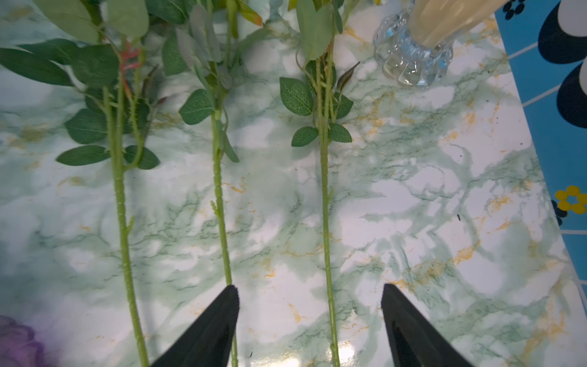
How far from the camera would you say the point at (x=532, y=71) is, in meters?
approx. 0.294 m
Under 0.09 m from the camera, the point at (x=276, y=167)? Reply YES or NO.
NO
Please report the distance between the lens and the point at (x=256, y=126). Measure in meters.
approx. 0.215 m
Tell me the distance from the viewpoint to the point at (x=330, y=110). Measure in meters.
approx. 0.212 m
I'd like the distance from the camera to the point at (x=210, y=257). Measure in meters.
approx. 0.186 m
